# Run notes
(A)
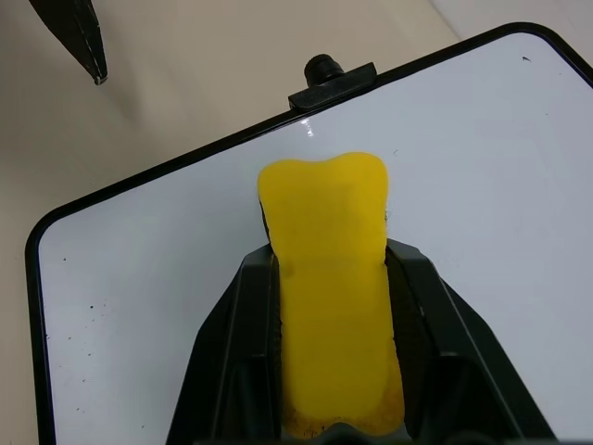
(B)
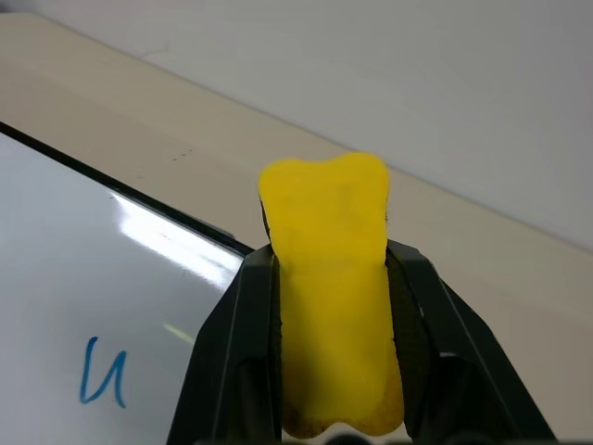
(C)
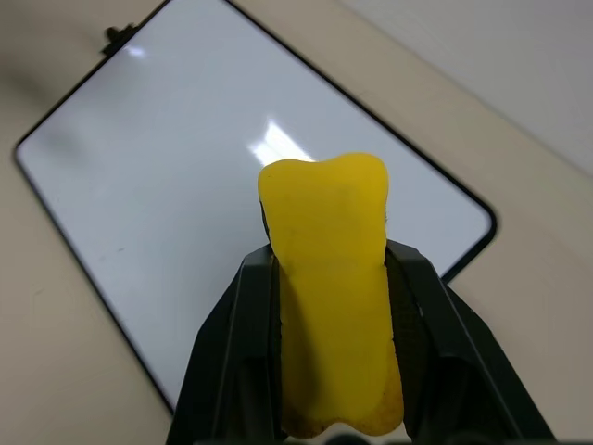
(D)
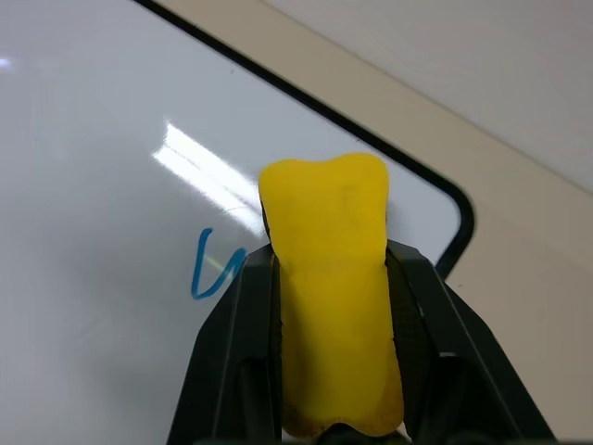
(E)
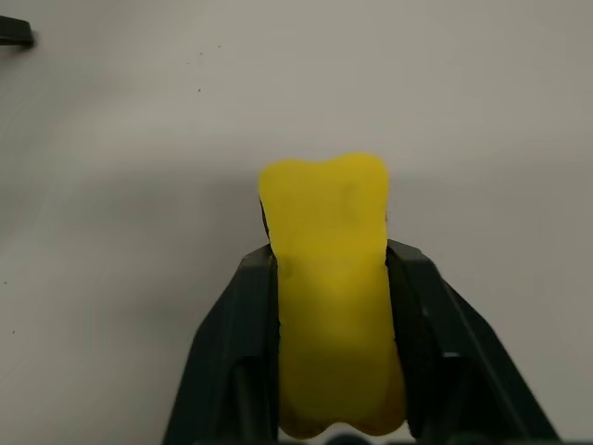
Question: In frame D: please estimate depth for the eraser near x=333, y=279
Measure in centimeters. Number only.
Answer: 8.7

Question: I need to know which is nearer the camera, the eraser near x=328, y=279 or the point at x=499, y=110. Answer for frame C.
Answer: eraser near x=328, y=279

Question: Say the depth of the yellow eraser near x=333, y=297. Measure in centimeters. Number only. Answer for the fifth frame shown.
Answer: 8.2

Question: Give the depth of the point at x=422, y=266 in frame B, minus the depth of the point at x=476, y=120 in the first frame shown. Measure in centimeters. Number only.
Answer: -3.4

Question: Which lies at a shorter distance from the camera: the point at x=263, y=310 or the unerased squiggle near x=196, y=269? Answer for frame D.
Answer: point at x=263, y=310

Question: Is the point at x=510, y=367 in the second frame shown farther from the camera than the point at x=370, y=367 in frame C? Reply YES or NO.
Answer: NO

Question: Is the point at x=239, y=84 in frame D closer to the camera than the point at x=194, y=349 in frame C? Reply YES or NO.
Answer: NO

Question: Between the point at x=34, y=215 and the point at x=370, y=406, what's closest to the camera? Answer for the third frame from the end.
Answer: point at x=370, y=406

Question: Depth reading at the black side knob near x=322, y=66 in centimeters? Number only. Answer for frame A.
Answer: 12.5

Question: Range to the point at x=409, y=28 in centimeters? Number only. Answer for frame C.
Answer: 23.9

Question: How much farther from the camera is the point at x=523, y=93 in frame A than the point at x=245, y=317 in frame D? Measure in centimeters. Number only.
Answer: 4.8

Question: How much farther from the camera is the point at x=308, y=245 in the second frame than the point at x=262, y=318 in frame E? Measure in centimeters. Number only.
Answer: 2.4

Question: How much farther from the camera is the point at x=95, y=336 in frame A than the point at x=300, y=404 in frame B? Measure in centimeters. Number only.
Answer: 2.5

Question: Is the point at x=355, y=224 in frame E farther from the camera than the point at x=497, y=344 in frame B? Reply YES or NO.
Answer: YES

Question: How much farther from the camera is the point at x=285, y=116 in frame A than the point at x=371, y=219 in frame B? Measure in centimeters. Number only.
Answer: 2.7

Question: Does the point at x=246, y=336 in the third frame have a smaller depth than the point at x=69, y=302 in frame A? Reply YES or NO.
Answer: YES

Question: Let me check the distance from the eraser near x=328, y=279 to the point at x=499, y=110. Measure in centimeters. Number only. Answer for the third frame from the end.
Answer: 18.8

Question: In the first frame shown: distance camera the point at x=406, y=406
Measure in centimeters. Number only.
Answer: 7.6

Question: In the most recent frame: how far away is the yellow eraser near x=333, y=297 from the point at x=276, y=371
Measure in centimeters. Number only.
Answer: 2.1

